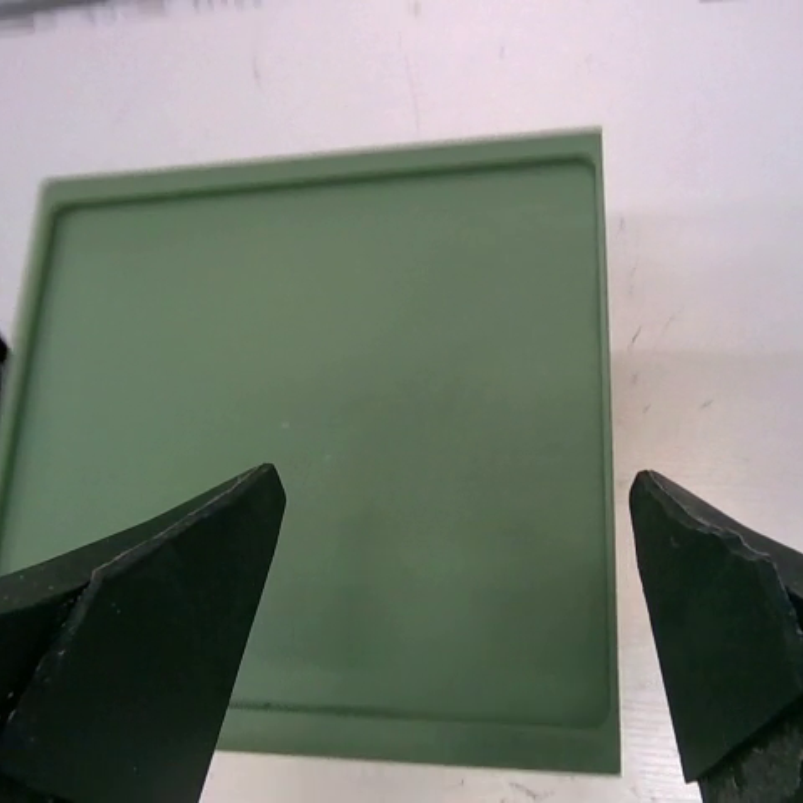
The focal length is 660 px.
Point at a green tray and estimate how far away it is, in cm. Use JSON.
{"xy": [375, 325], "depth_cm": 20.1}
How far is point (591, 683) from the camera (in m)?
0.17
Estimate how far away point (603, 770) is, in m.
0.16
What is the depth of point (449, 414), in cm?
19.0
